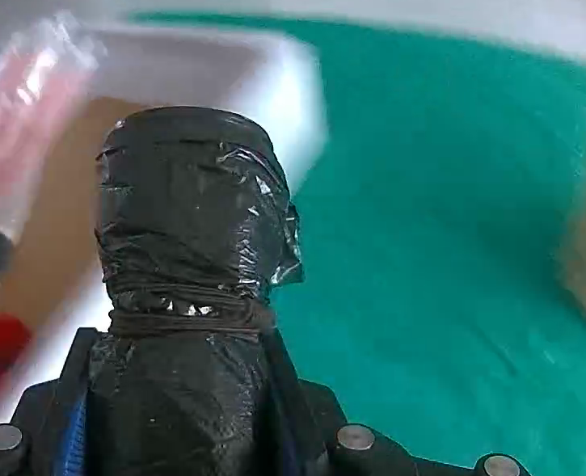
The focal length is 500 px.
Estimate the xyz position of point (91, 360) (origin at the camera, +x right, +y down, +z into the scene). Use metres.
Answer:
(-0.042, 0.027, 0.099)

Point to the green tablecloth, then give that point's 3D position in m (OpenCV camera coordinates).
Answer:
(463, 406), at (0.117, 0.109, 0.305)

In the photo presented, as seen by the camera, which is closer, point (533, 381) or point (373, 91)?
point (533, 381)

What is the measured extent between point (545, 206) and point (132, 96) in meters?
0.428

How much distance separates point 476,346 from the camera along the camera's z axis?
0.329 meters

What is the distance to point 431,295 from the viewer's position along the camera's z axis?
1.175ft

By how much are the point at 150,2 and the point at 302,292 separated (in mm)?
2008

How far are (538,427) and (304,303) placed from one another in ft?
0.635

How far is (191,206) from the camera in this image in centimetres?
11.0

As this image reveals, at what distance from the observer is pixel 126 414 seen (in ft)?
0.300

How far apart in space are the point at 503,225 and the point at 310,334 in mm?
182

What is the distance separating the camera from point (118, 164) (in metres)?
0.112

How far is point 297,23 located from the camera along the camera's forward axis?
0.611 m

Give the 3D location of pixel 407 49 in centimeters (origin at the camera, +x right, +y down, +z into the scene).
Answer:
(14.1, -21.2, 54.4)

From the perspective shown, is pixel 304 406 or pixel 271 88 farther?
pixel 271 88

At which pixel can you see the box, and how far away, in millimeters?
(221,59), 415 millimeters

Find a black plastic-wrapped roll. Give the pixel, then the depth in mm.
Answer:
(188, 326), 104 mm

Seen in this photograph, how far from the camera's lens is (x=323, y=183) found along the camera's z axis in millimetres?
436

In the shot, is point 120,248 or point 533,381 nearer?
point 120,248

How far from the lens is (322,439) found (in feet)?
0.289
